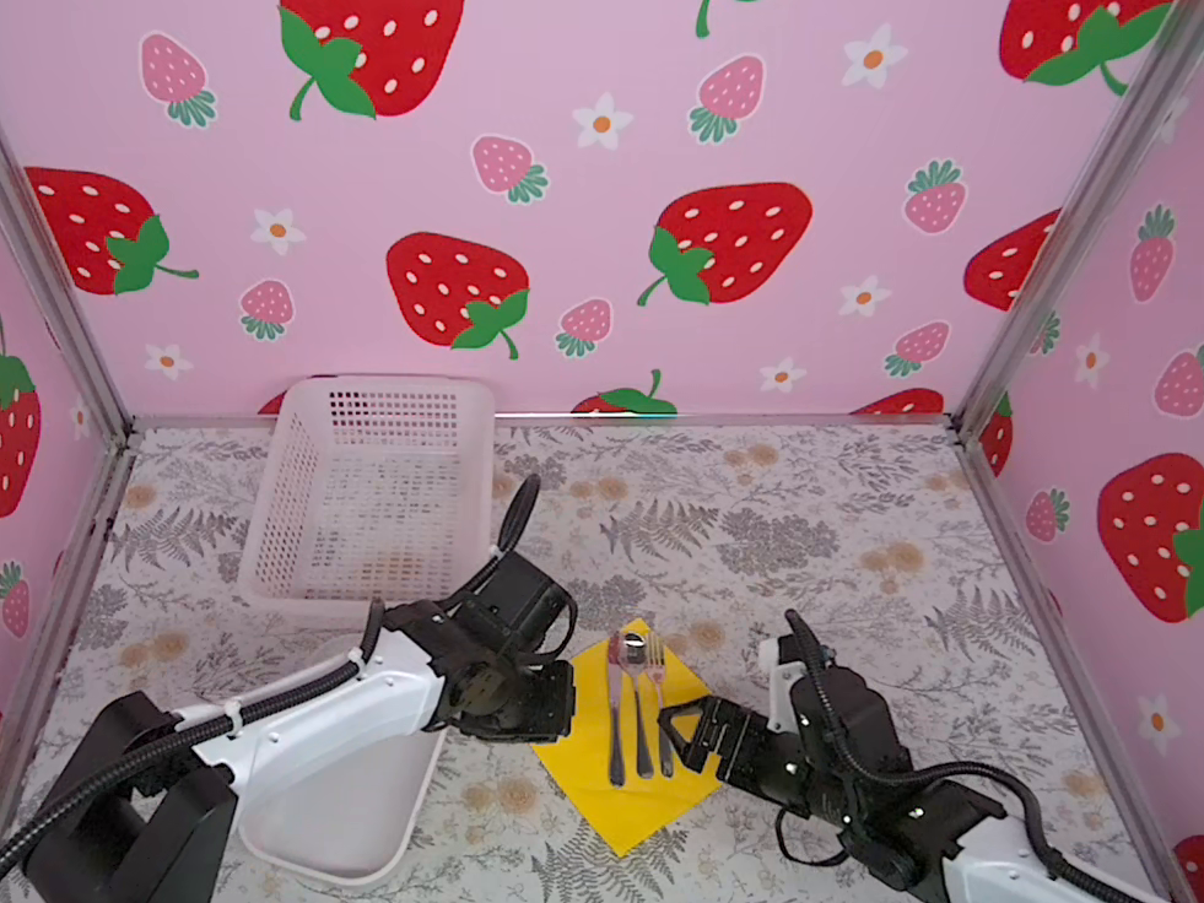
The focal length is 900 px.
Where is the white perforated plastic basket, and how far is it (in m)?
(370, 485), 1.170 m
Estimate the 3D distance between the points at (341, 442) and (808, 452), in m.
0.629
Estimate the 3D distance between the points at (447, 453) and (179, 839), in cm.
79.3
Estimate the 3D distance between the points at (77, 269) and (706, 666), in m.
0.883
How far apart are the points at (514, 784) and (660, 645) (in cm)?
23.3
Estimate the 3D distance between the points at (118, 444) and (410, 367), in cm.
43.6
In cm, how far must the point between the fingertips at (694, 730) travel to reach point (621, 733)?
10.7
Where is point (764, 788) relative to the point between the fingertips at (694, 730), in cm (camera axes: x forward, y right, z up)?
-10.7, 3.6, -2.2
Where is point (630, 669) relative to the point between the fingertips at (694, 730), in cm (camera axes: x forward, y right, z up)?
12.0, -4.4, 3.7
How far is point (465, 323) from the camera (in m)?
1.165
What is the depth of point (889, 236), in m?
1.069
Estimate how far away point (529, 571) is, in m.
0.688
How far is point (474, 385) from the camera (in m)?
1.152
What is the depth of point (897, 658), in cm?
101.2
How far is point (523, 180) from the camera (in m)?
1.017
